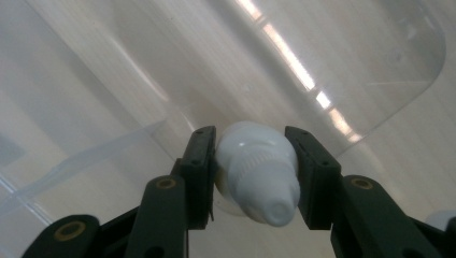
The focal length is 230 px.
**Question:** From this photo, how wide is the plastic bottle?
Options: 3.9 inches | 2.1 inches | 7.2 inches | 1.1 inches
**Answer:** 1.1 inches

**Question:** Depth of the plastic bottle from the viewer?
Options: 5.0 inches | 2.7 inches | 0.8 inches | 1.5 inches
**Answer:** 2.7 inches

